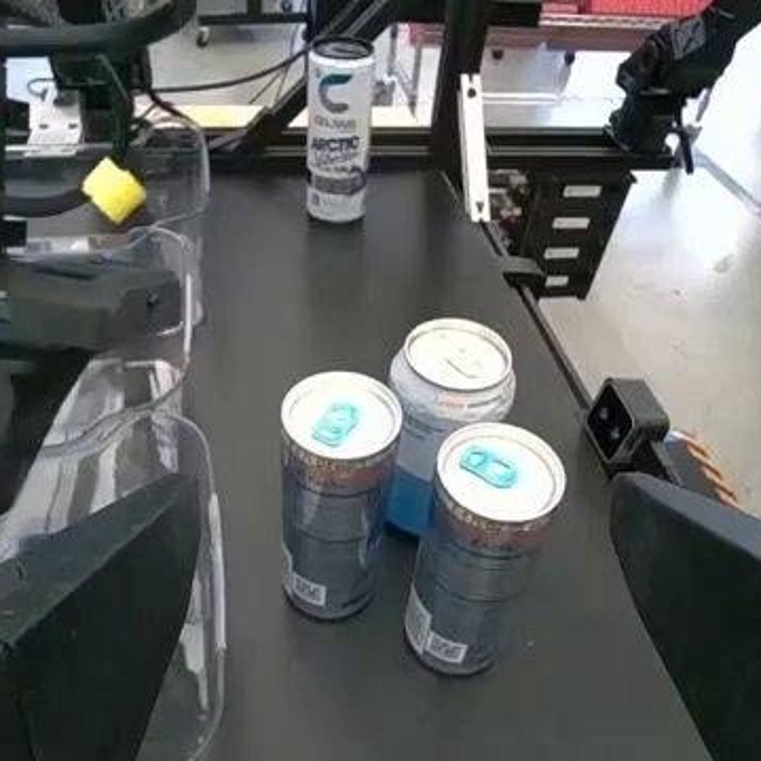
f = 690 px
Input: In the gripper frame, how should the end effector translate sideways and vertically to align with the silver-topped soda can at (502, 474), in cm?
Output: Shift 4.8 cm right and 7.1 cm down.
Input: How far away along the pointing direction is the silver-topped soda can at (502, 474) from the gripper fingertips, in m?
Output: Approximately 0.148 m.
